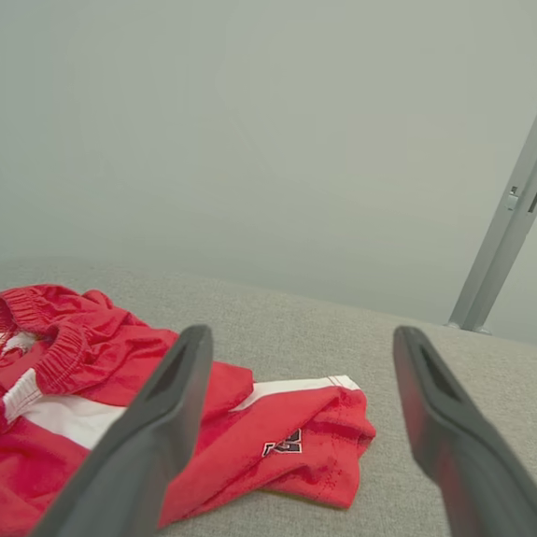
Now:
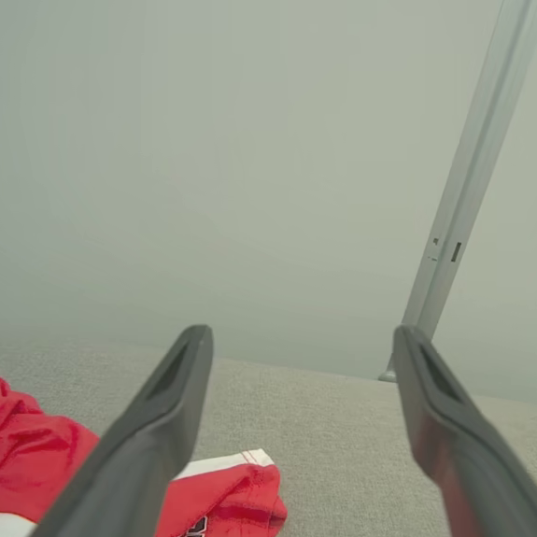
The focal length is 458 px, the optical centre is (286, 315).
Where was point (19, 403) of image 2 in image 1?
[127, 316]
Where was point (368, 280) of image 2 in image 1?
[440, 227]
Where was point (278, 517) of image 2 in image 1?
[367, 436]
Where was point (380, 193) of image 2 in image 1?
[461, 135]
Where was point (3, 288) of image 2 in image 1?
[82, 220]
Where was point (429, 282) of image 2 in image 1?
[504, 232]
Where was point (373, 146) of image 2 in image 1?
[458, 83]
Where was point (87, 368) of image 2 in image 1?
[175, 293]
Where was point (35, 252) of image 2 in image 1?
[112, 186]
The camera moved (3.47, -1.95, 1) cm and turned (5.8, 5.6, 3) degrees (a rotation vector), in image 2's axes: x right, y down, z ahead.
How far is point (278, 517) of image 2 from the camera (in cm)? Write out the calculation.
Match in image 1: (367, 436)
Lens distortion: small
With the camera's turn undone = (367, 436) rotated by (-5.8, -5.6, -3) degrees = (331, 482)
Shift in x = 331 − 278 = 53 px
Pixels from centre = 331 − 286 = 45 px
Depth = (focal length × move right − pixels from centre × move ahead) / shift = (458 × 3.47 − 45 × 1) / 53 = (1589.26 − 45) / 53 = 1544.26 / 53 = 29.1 cm
